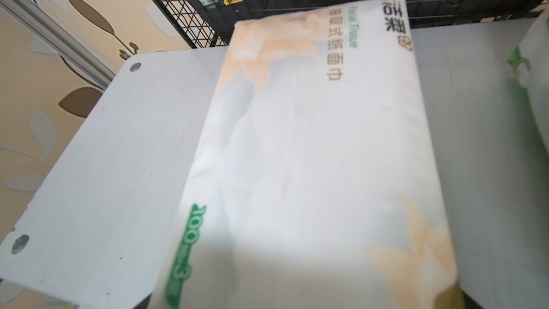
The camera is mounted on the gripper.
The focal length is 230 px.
**In the wrist view, how should the gripper be shifted to sit in line with the white tissue pack at pixel column 301, row 227? I need it in centimetres. Return JSON. Count left and up as positive.**
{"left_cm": 0.0, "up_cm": 4.0}

**How far is the white tissue pack at pixel column 301, row 227 from where the picture was taken? I need it in centimetres. Return JSON.**
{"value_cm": 6.7}

